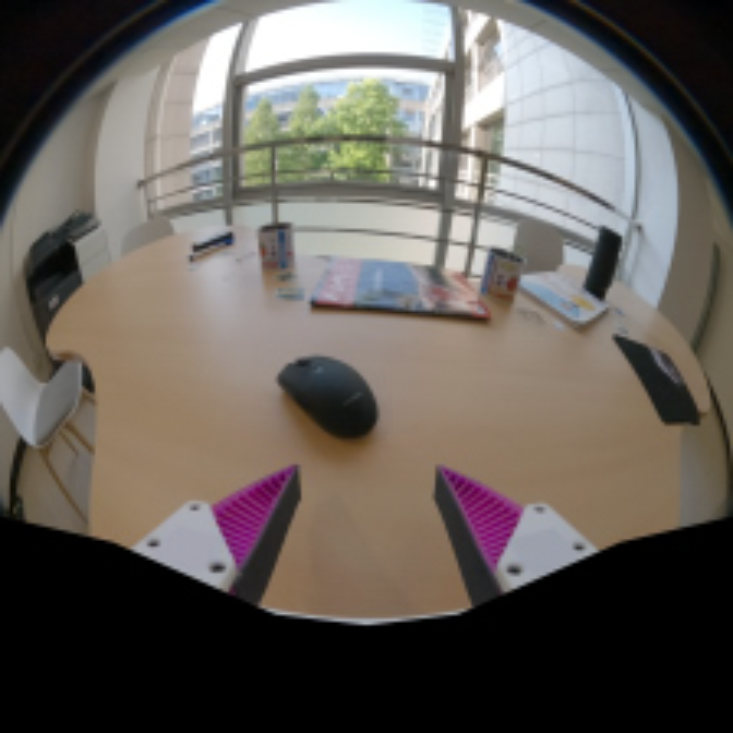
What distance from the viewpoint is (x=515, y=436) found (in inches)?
9.84

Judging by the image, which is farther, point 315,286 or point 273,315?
point 315,286

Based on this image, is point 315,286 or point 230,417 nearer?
point 230,417

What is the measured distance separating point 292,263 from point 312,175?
1.408 m

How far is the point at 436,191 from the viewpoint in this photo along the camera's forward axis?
4.978 ft

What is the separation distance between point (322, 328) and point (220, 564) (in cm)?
33.0

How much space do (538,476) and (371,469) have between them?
0.510 feet

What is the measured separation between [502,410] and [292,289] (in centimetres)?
36.9

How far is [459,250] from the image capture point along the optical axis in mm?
1704

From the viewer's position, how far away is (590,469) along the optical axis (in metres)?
0.212

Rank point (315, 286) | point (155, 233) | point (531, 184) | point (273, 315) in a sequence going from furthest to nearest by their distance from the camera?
point (531, 184) > point (155, 233) > point (315, 286) > point (273, 315)

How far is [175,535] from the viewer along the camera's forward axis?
7.0 centimetres

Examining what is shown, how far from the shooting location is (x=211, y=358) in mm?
318

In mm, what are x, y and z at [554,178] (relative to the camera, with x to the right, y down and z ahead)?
(1168, -1165, 1173)

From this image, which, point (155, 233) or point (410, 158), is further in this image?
point (410, 158)

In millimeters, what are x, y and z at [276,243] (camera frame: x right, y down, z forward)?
(-172, -231, 491)

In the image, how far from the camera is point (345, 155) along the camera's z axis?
4.611 feet

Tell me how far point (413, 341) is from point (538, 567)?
0.316m

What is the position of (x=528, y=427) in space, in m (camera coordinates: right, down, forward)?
(0.168, 0.064, 0.260)

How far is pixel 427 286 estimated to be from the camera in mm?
477

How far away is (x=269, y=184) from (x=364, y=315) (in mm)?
1749

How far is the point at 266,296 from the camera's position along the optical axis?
0.441 metres

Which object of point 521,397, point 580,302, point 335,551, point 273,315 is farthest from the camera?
point 580,302
